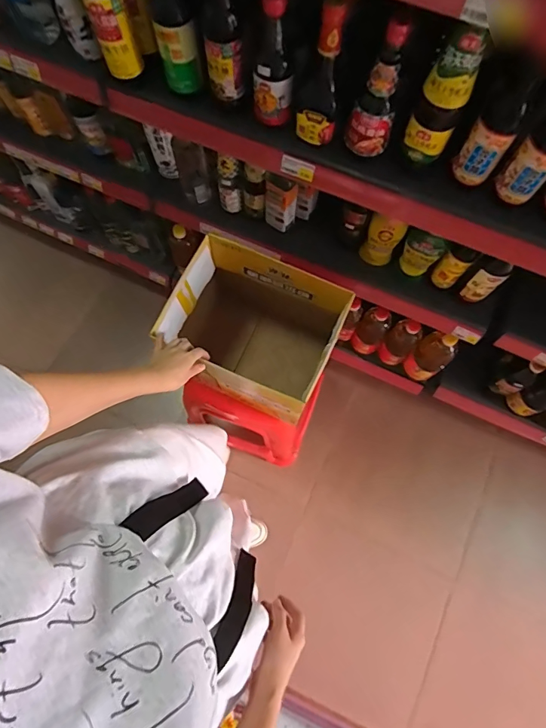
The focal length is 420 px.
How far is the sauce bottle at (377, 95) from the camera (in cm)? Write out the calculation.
Endpoints: (397, 15), (361, 157)
Physical size ~ 21.4 cm
Size in pixels = sqrt((397 - 361)**2 + (157 - 15)**2) = 146 px
Distance from the camera = focal length * physical size / size in pixels = 420 * 21.4 / 146 = 61.6 cm
